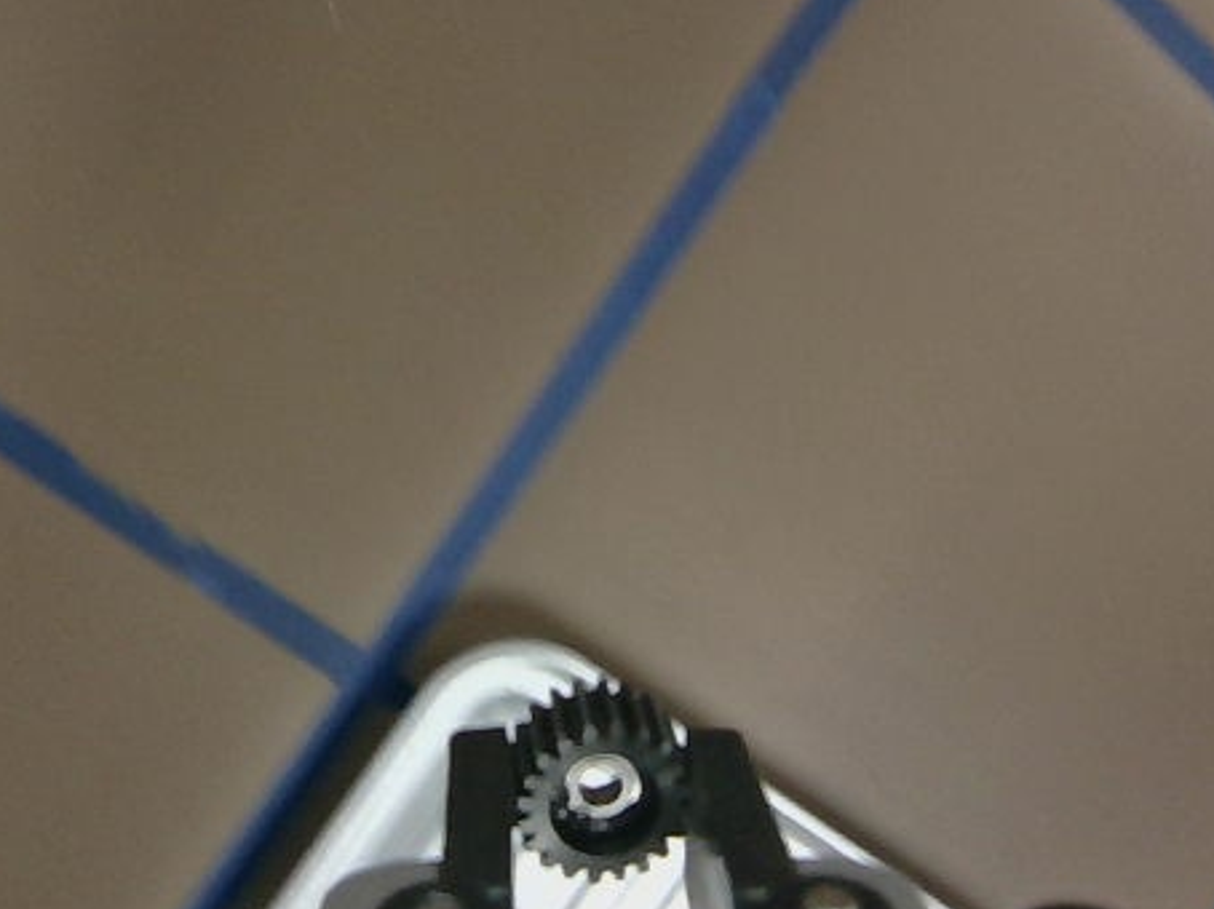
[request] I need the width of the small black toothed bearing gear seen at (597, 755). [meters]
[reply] Somewhere near 0.019 meters.
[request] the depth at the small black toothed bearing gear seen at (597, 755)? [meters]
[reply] 0.147 meters.
